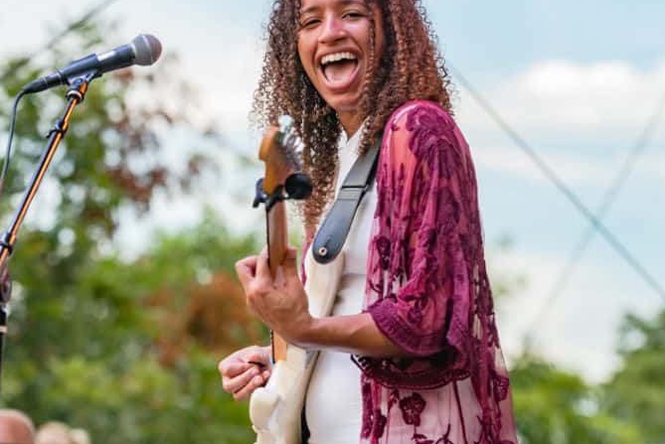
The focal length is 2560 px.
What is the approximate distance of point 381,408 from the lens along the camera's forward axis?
4305mm

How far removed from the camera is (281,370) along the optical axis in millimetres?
4632

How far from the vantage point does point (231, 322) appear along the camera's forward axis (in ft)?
113

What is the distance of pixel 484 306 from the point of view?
4.44 m

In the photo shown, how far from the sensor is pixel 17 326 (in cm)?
2696

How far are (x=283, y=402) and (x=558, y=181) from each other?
8.34m

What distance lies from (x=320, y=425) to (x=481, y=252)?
0.42m

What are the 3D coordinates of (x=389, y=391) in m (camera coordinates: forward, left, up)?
(4.30, -0.10, -0.29)

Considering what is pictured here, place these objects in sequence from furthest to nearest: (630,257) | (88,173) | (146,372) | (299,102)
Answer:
(146,372), (88,173), (630,257), (299,102)

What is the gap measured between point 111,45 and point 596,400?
3093 cm

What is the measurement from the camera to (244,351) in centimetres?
520

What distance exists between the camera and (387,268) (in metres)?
4.35

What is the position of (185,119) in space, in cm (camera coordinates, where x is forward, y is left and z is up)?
(2375, 137, 95)

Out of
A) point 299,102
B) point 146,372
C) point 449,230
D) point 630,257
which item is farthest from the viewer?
point 146,372

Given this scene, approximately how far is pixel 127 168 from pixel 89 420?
7.45 meters

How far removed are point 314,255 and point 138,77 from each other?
1960 centimetres

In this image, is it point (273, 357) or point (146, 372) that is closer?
point (273, 357)

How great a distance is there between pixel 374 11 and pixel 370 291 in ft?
2.68

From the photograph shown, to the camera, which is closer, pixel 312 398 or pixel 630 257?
pixel 312 398

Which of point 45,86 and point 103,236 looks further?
point 103,236

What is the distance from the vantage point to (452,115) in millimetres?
4846

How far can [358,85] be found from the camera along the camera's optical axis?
4.92 meters

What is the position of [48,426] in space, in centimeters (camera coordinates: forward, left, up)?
(1282, 142, -102)
